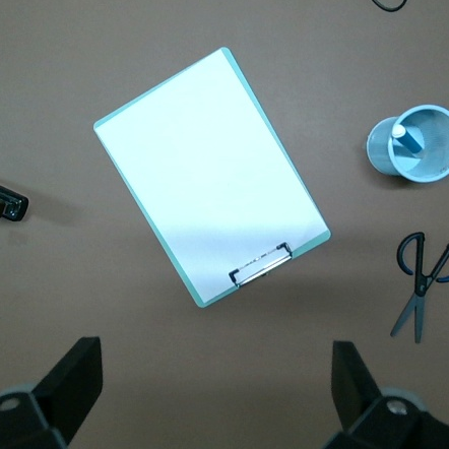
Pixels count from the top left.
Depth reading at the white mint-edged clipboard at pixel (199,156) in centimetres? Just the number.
55.8
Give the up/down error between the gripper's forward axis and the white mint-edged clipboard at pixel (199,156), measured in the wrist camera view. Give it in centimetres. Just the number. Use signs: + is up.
8.4
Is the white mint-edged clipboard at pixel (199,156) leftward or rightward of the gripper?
left
